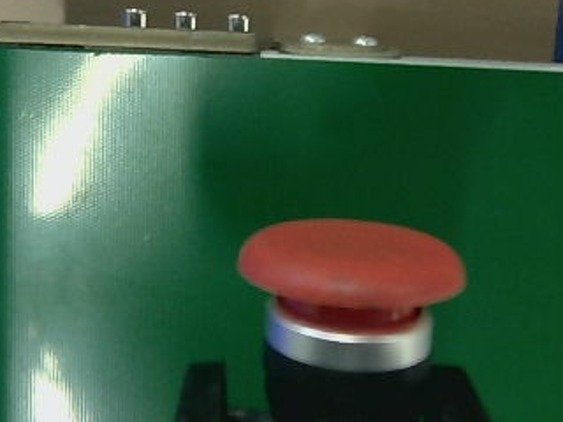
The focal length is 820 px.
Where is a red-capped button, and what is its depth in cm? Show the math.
Pixel: (345, 264)
Opposite edges: (240, 260), (463, 269)
Span in pixels = √((463 − 240)² + (269 − 260)²) = 223 px
Actual span ≈ 3.8 cm
Distance = focal length × actual span / span in pixels = 820 × 3.8 / 223 = 14.0 cm
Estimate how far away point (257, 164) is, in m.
0.22
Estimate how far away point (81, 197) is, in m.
0.22
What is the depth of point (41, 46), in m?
0.22
